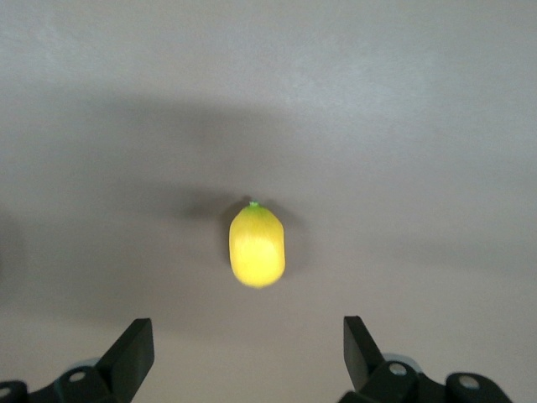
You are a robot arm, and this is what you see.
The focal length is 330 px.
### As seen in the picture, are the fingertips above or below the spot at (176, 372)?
above

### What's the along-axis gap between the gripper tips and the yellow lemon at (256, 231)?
5.7 in

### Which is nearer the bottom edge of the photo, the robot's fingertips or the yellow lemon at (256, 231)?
the robot's fingertips

